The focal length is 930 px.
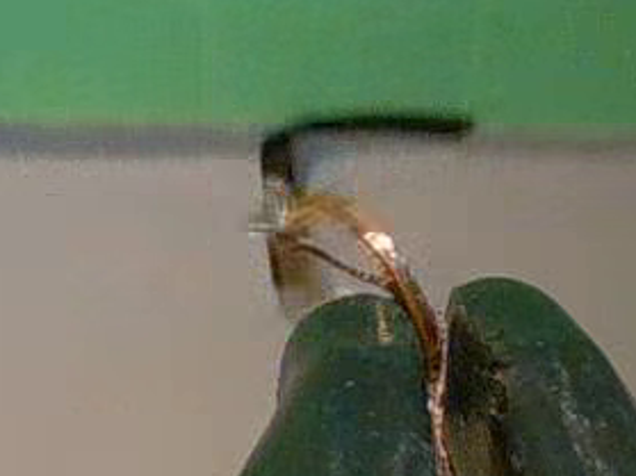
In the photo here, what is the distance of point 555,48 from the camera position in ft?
1.338

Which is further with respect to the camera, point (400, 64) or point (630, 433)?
point (400, 64)

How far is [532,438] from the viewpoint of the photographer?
0.068 metres

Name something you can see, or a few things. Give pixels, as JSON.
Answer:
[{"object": "thin metal key ring", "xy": [354, 244]}]

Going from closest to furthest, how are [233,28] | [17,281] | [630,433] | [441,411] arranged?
[630,433] < [441,411] < [233,28] < [17,281]

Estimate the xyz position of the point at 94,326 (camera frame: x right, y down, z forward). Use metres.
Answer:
(-0.123, 0.049, 0.515)

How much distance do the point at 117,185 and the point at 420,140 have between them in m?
0.150

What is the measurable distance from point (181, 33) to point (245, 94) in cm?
4.1

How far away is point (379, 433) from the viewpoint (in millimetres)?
68

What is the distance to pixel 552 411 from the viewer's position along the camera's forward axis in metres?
0.069

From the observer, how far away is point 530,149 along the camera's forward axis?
17.53 inches

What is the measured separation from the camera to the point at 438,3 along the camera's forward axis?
39.2cm

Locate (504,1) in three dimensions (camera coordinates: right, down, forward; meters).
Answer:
(0.081, -0.103, 0.392)

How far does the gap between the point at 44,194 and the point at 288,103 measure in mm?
131

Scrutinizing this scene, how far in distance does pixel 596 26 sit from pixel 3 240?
1.008 feet

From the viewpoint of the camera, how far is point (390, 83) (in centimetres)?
41.9

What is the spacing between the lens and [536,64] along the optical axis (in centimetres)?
41.4

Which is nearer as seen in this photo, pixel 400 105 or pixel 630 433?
pixel 630 433
